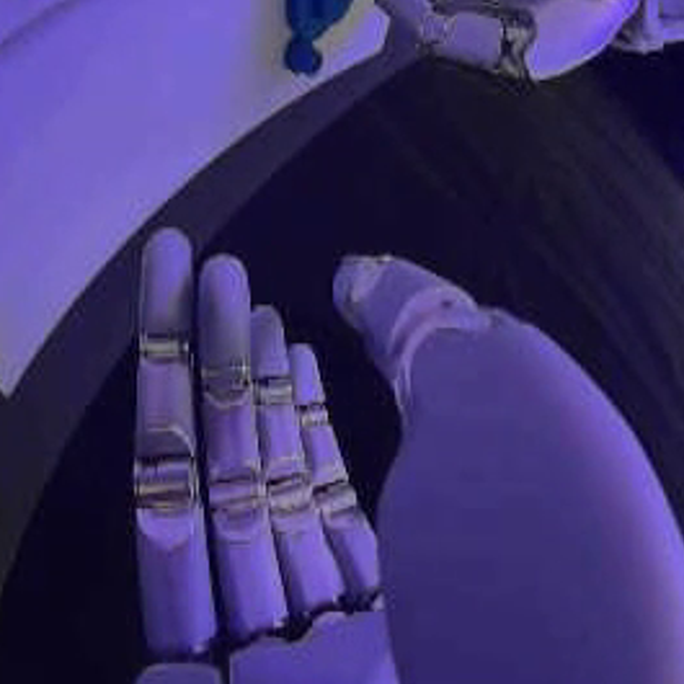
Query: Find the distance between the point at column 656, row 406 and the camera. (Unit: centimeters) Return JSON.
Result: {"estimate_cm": 95.4}
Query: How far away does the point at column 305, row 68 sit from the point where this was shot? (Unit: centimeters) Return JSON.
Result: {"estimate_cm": 21.7}
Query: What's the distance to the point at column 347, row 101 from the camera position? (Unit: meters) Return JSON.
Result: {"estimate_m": 0.370}
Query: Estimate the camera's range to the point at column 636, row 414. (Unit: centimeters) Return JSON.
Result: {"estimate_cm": 91.1}
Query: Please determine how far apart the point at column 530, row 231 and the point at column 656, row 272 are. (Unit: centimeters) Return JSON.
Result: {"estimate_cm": 92.7}
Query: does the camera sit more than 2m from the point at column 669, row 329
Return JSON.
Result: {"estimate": false}
